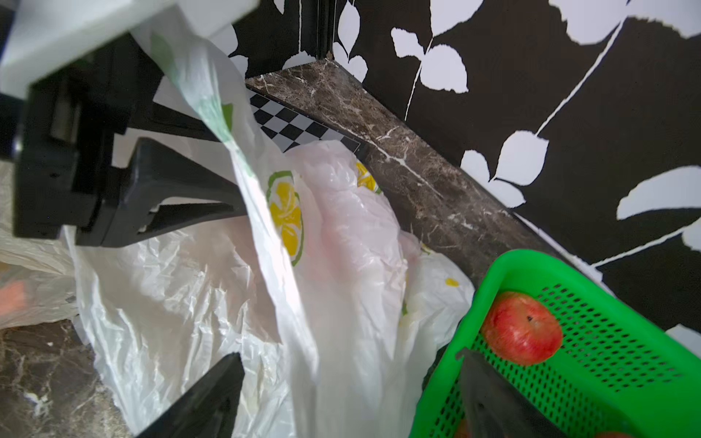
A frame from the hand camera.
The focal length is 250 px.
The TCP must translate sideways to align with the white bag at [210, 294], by 4.1 inches left.
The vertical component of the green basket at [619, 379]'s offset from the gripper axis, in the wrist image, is 7.3 inches down.
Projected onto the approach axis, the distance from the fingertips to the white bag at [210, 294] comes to 3.0 inches.
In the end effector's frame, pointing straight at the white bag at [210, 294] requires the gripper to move down.
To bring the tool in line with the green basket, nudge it right.
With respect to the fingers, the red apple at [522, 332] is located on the right.
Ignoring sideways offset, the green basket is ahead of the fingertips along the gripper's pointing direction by 4.7 inches.
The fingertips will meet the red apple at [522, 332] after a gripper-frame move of 7.0 inches right, 4.7 inches down and 4.8 inches forward.
